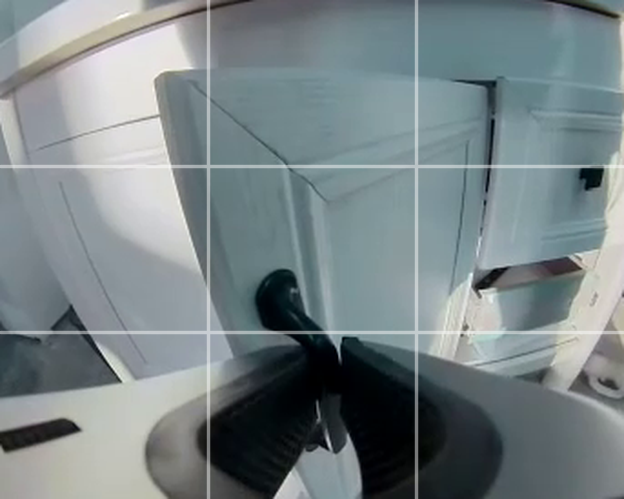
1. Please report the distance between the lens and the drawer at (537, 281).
33.0 cm.
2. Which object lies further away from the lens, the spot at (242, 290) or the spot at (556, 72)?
The spot at (556, 72).
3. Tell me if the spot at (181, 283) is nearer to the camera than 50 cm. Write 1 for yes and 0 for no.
1
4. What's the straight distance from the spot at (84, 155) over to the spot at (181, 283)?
19.9 cm.
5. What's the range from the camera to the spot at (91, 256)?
35.1 cm.
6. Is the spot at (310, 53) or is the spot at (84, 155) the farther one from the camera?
The spot at (84, 155).
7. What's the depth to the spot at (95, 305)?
39.6 cm.
